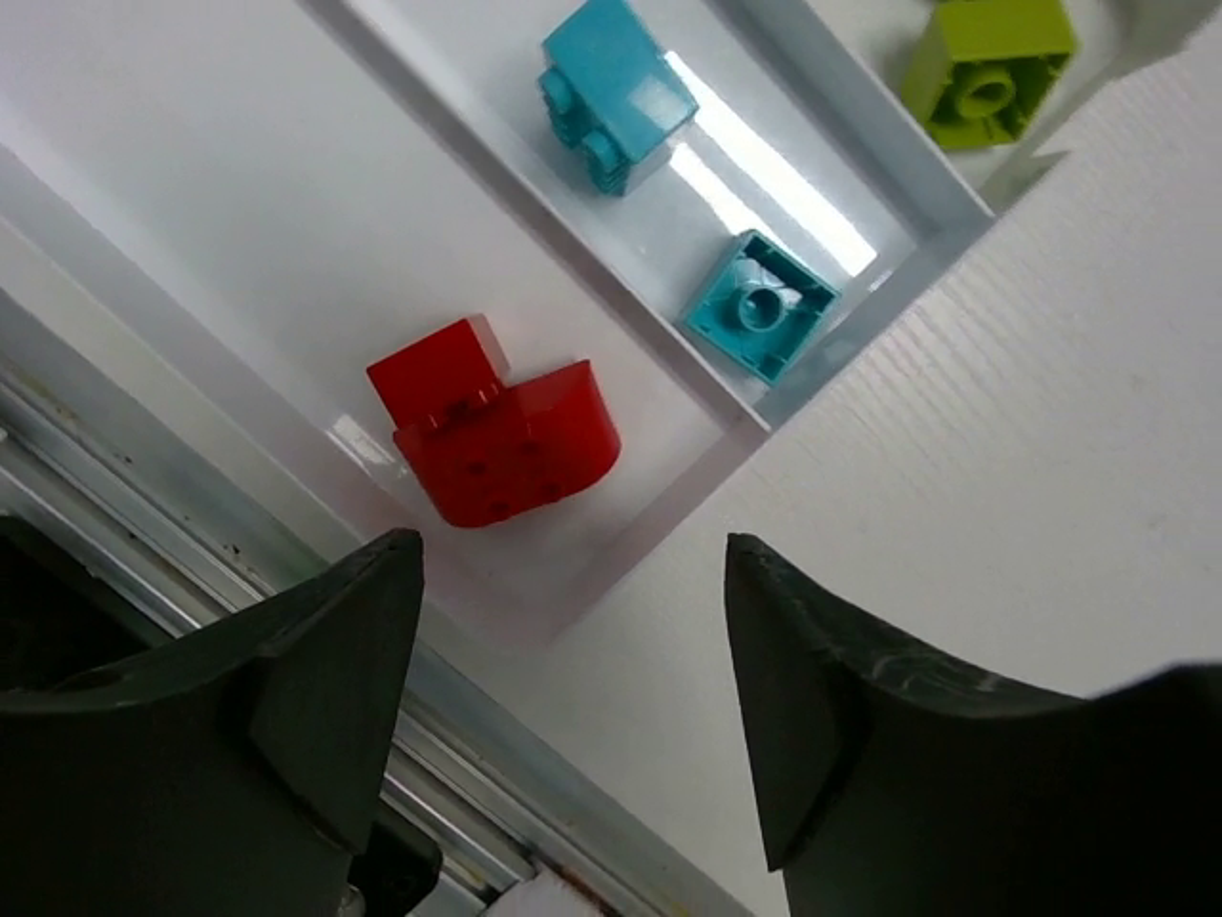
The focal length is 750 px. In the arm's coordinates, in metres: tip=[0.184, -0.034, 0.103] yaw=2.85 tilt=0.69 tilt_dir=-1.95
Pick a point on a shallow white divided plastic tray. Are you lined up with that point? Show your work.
Shallow white divided plastic tray: pixel (239, 195)
Where the gripper would land if it went straight down: (565, 490)
Offset right in the image ≈ -0.095 m
Offset up in the image ≈ 0.081 m
Image right, in the arm's axes = (cos(yaw), sin(yaw)) = (cos(2.85), sin(2.85)) = (-0.958, 0.287)
Image up, in the arm's axes = (-sin(yaw), cos(yaw)) = (-0.287, -0.958)
Move = offset right * image right + offset up * image up = -0.095 * (-0.958, 0.287) + 0.081 * (-0.287, -0.958) = (0.068, -0.105) m
New position = tip + move = (0.184, -0.034) + (0.068, -0.105) = (0.252, -0.139) m
Distance to move = sqrt(0.068^2 + (-0.105)^2) = 0.125 m
Lined up (within 0.02 m)? 0.125 >= 0.02, so no
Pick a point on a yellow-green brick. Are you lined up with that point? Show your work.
Yellow-green brick: pixel (990, 58)
Where the gripper would land if it went straight down: (565, 490)
Offset right in the image ≈ 0.106 m
Offset up in the image ≈ 0.108 m
Image right, in the arm's axes = (cos(yaw), sin(yaw)) = (cos(2.85), sin(2.85)) = (-0.958, 0.287)
Image up, in the arm's axes = (-sin(yaw), cos(yaw)) = (-0.287, -0.958)
Move = offset right * image right + offset up * image up = 0.106 * (-0.958, 0.287) + 0.108 * (-0.287, -0.958) = (-0.133, -0.073) m
New position = tip + move = (0.184, -0.034) + (-0.133, -0.073) = (0.051, -0.107) m
Distance to move = sqrt((-0.133)^2 + (-0.073)^2) = 0.152 m
Lined up (within 0.02 m)? 0.152 >= 0.02, so no
